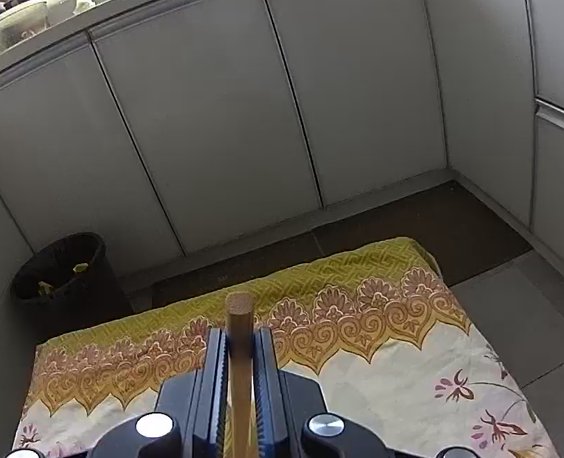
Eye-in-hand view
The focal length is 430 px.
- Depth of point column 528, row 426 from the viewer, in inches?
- around 13.4 inches
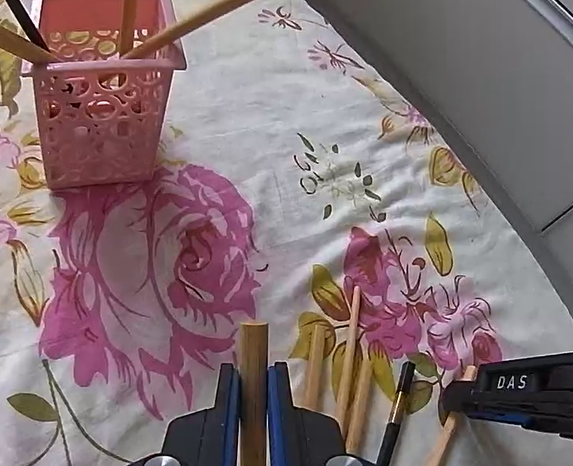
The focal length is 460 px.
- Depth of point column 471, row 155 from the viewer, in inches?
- around 31.9 inches
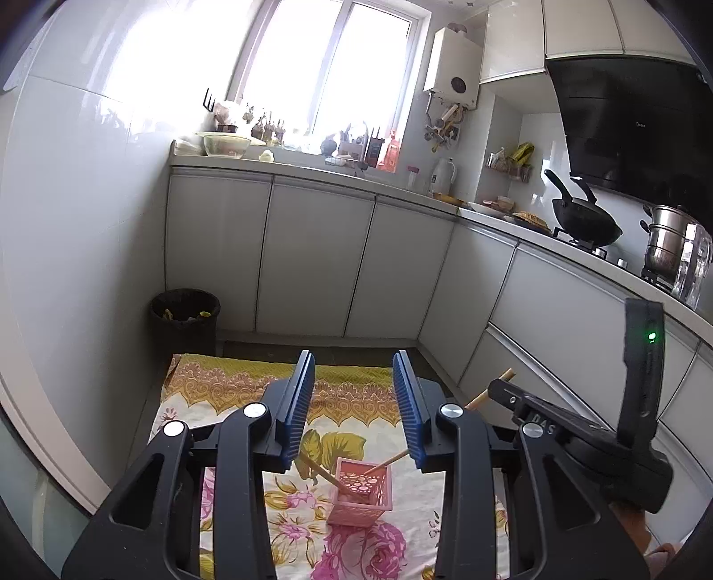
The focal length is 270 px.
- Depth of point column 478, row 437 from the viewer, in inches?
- around 2.5 inches
